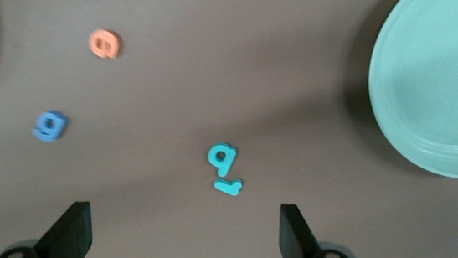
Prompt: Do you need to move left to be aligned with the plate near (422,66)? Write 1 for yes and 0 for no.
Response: 0

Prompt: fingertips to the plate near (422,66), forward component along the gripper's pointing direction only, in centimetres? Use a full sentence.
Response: Projected onto the approach axis, the distance from the fingertips to the plate near (422,66) comes to 13 centimetres.

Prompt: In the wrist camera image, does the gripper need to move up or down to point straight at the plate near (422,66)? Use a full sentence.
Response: To point right at the plate near (422,66), the image-frame shift for the gripper is up.

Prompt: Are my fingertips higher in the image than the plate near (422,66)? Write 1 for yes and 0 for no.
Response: 0.

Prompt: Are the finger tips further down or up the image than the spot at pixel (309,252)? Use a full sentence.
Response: In the image, the finger tips appear further up.

